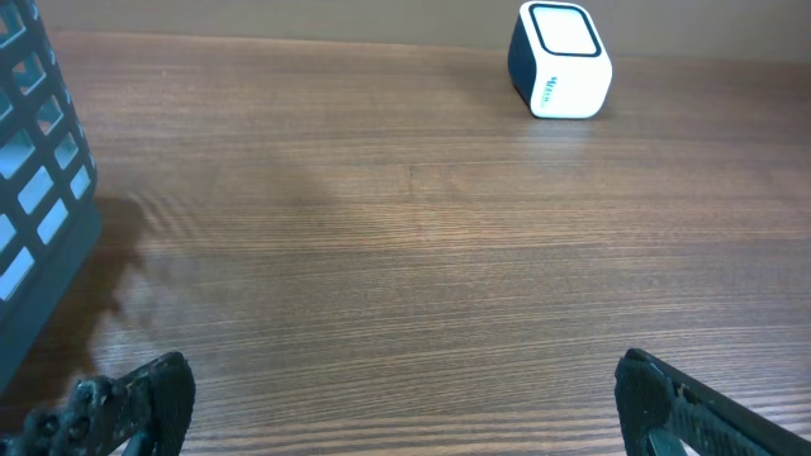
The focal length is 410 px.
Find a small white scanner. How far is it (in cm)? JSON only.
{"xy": [561, 71], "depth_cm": 43.1}
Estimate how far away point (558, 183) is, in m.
0.382
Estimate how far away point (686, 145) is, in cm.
45.5
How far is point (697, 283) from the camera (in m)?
0.309
